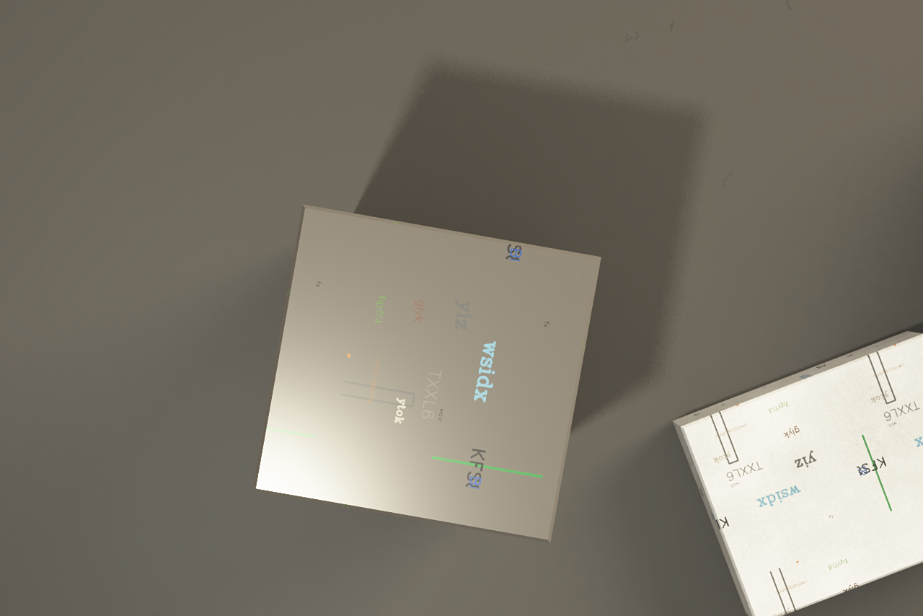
What's the depth of the surface at (x=605, y=158) in this frame?
a: 71.9 centimeters
b: 50.5 centimeters
a

How far back from the surface at (x=459, y=441) is the surface at (x=103, y=193) along the optical axis?
a: 20.9 centimeters
b: 43.2 centimeters
c: 10.1 centimeters
a

How far away from the viewer does the box at (x=426, y=374) sit?
a: 93.7 centimeters
b: 51.0 centimeters
b

